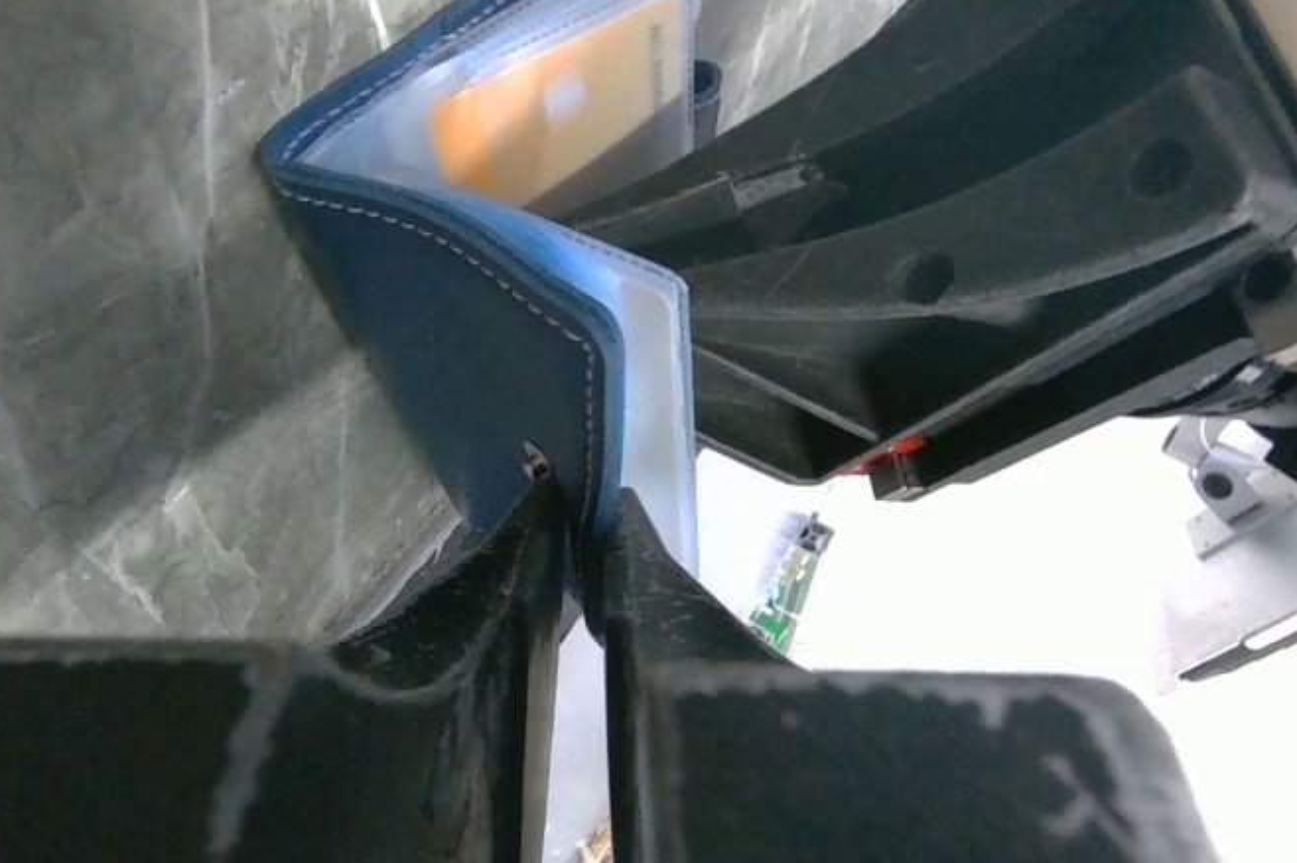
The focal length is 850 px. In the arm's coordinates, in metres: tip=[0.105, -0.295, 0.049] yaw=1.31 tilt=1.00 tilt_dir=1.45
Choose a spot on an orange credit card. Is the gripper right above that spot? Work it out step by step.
Orange credit card: pixel (550, 125)
Spot straight below the gripper: (386, 388)
Offset right in the picture ≈ 0.039 m
Offset up in the picture ≈ 0.043 m
Picture right, in the arm's axes = (cos(yaw), sin(yaw)) = (cos(1.31), sin(1.31)) = (0.258, 0.966)
Picture up, in the arm's axes = (-sin(yaw), cos(yaw)) = (-0.966, 0.258)
Move = offset right × picture right + offset up × picture up = 0.039 × (0.258, 0.966) + 0.043 × (-0.966, 0.258) = (-0.031, 0.049) m
Target = tip + move = (0.105, -0.295) + (-0.031, 0.049) = (0.074, -0.246) m
Length of the move = √((-0.031)² + 0.049²) = 0.058 m
Lined up (within 0.02 m)? 0.058 ≥ 0.02, so no
